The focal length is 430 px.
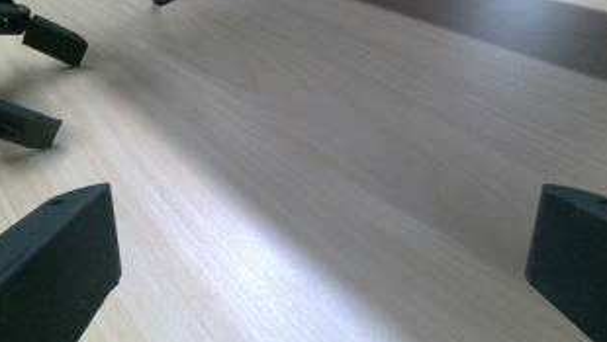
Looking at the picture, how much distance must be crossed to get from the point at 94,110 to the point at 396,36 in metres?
0.187

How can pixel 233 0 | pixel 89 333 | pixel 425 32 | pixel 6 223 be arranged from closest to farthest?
pixel 89 333 → pixel 6 223 → pixel 425 32 → pixel 233 0

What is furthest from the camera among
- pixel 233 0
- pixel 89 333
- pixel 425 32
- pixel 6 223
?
pixel 233 0

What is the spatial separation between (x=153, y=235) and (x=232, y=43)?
154 millimetres

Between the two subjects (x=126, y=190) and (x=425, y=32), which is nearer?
(x=126, y=190)

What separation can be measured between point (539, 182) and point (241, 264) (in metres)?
0.122

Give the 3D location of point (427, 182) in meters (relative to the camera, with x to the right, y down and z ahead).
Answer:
(0.051, 0.005, 0.179)

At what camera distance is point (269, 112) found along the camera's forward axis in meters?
0.226

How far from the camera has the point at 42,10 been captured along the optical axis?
1.231 ft

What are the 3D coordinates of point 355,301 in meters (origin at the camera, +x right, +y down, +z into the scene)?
(0.018, 0.045, 0.147)

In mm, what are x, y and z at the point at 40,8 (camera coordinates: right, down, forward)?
(-243, -150, 378)

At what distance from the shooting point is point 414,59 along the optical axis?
0.796ft

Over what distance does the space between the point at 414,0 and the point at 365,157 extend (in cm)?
15.2

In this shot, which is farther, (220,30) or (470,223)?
(220,30)

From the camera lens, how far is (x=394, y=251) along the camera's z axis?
0.158 meters

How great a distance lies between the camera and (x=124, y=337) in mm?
148

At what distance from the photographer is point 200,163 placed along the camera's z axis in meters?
0.205

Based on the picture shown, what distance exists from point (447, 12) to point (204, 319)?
0.234m

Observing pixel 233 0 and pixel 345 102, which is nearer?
pixel 345 102

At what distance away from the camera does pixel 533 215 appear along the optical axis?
0.162 m

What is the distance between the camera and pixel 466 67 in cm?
23.1

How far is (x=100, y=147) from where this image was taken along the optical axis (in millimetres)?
224

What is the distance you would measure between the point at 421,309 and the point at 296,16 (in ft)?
0.727
